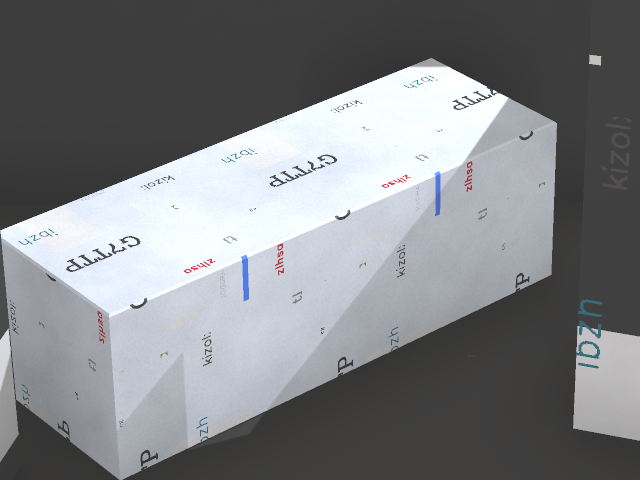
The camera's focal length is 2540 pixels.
Kindly provide the distance between the spot at pixel <449, 86> and the box at <275, 261>.
[A] 13 cm [B] 29 cm [C] 132 cm [D] 61 cm
-> A
Tell me the distance from the camera to the box at <275, 261>.
[A] 89 cm [B] 182 cm [C] 44 cm
-> A
How far from the camera would you say the spot at pixel <465, 260> is?
[A] 189 cm [B] 96 cm [C] 48 cm [D] 24 cm
-> B
The spot at pixel <133, 448> is it farther from camera than the spot at pixel <226, 120>?
[A] No [B] Yes
-> A
Estimate the camera's range to the spot at pixel <449, 86>.
[A] 357 cm [B] 52 cm [C] 99 cm [D] 187 cm
-> C
depth of the spot at pixel <31, 203>
[A] 105 cm [B] 176 cm [C] 62 cm [D] 37 cm
-> A
